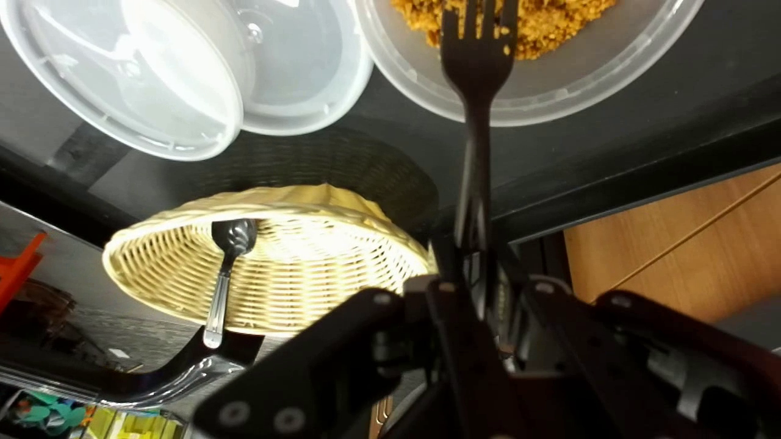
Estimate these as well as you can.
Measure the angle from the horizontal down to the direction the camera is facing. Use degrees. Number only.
37
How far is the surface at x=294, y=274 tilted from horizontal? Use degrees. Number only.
56
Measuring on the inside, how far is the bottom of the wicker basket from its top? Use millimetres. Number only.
52
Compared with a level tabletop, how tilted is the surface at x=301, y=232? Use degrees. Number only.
1
